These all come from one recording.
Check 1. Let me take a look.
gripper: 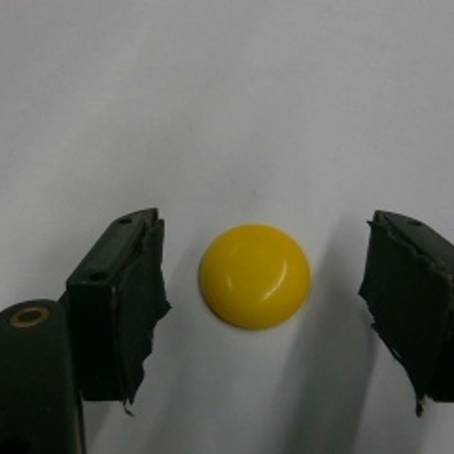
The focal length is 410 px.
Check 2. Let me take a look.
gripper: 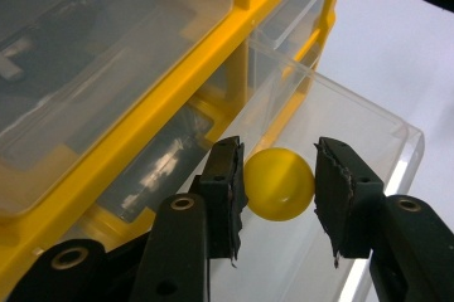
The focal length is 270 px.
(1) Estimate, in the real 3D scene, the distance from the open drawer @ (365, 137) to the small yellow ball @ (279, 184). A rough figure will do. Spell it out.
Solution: Seventy-four millimetres.
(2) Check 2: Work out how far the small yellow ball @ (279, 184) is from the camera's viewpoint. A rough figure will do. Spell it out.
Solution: Eighty-nine millimetres.
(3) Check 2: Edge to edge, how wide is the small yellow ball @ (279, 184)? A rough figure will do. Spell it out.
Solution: Twenty-four millimetres.
